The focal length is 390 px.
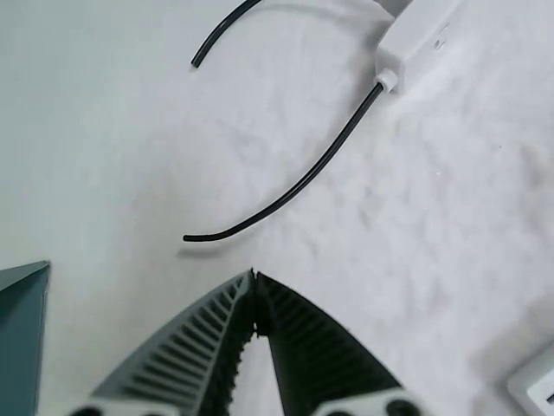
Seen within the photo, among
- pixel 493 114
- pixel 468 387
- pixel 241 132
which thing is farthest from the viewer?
pixel 241 132

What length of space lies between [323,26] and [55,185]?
0.164 meters

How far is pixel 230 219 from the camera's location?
7.21 inches

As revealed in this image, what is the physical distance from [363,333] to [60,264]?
0.490 feet

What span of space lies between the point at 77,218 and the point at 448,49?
0.650 feet

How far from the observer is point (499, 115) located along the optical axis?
0.168 m

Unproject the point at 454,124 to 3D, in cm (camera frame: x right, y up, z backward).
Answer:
(8.1, 3.4, -17.2)

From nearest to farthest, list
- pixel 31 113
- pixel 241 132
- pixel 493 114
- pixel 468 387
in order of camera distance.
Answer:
pixel 468 387 → pixel 493 114 → pixel 241 132 → pixel 31 113

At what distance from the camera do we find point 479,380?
0.144 m

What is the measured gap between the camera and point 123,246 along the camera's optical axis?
0.192m

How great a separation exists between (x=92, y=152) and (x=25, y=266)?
0.219ft

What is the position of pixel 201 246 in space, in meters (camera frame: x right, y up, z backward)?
(-0.031, -0.020, -0.183)

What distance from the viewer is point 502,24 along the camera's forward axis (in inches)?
7.03

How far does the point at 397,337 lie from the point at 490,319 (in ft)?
0.113

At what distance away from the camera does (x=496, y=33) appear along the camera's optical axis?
0.179 m

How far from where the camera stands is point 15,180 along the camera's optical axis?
0.722 ft

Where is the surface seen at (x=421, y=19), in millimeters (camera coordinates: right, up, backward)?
(64, 77, -166)

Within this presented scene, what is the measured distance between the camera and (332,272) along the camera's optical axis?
0.544 ft

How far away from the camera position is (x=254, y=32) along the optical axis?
21.2 cm

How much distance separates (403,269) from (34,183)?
7.68 inches

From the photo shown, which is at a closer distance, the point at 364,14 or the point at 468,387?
the point at 468,387

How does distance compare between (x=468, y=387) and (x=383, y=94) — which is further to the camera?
(x=383, y=94)

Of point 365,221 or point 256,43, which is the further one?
point 256,43
